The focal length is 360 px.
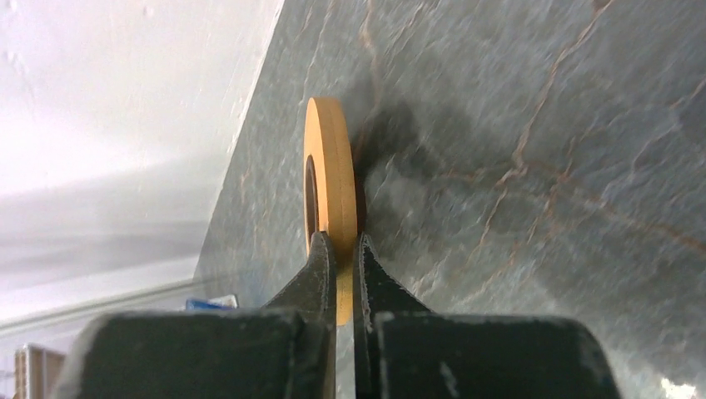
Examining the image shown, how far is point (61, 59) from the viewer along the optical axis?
0.920 ft

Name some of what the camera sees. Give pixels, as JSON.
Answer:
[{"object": "ring", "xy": [331, 166]}]

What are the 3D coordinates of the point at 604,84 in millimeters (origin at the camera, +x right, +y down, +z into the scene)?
(78, -36, 109)

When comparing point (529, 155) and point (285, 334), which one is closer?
point (285, 334)

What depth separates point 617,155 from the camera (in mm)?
108

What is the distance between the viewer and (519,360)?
0.103 feet

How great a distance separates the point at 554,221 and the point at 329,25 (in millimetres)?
186

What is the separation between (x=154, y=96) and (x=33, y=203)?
0.806 ft

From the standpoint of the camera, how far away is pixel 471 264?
16.0cm

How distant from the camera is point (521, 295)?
0.141 m

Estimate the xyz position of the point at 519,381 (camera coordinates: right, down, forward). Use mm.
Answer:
(14, 15, 30)

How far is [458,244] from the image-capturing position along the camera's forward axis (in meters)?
0.165

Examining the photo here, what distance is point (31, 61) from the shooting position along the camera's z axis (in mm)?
274

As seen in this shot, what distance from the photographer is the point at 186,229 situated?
25.62 inches

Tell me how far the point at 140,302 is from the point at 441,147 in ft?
3.145

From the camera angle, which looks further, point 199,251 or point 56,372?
point 199,251

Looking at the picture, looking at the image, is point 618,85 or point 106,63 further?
point 106,63

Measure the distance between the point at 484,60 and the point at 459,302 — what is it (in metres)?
0.107
